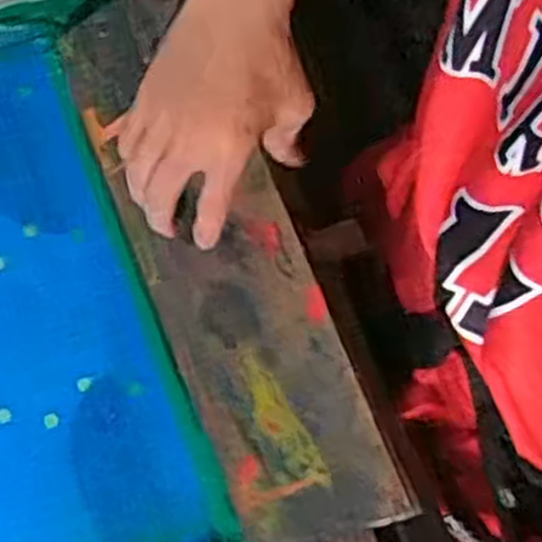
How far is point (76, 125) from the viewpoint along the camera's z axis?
63.1 centimetres

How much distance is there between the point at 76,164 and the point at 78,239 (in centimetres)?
5.4

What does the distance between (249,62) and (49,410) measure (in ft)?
0.872

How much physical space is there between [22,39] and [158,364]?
0.257m

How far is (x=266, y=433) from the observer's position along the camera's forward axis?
22.59 inches

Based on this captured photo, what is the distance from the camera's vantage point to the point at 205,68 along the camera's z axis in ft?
1.644

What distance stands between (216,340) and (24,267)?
0.473ft

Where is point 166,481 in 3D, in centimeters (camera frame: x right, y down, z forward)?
(-6.8, 13.6, 59.7)

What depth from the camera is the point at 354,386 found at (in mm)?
540

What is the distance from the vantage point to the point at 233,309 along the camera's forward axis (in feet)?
1.888

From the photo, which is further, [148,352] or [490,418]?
[148,352]

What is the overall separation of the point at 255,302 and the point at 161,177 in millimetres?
99

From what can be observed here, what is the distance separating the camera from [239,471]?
59.0 centimetres

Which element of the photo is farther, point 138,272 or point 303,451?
point 138,272

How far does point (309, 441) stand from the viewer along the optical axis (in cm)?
55.9

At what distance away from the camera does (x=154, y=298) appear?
0.609 metres

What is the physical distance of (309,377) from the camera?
550mm

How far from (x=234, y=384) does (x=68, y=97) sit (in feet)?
0.771

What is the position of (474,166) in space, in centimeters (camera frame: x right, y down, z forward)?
(9.3, -4.8, 42.4)

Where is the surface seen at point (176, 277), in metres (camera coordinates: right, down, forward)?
(-0.062, 0.004, 0.596)
